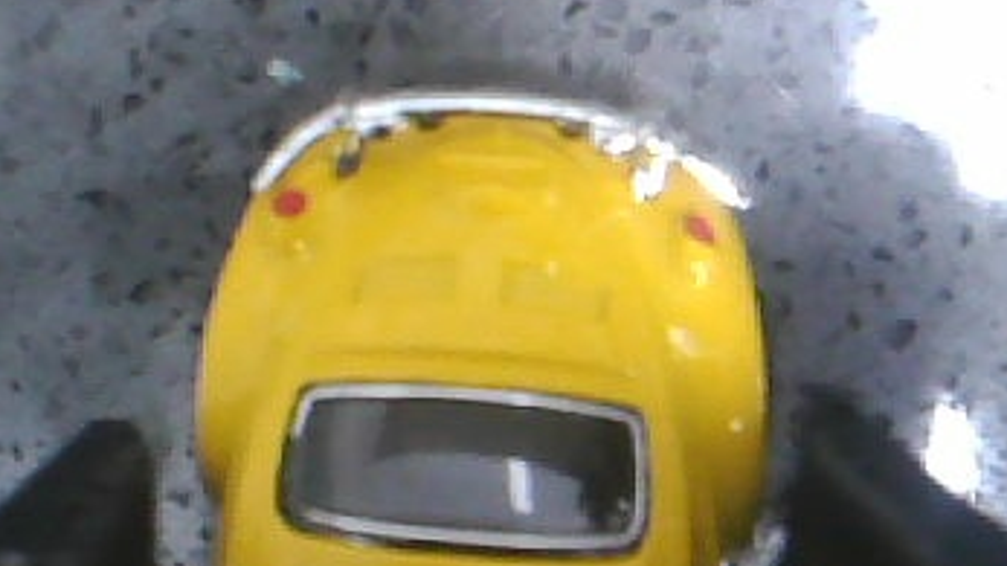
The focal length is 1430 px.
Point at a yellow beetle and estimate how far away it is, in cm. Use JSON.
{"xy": [486, 370], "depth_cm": 9.6}
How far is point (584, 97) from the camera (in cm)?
12.2
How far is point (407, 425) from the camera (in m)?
0.10
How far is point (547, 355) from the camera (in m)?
0.10
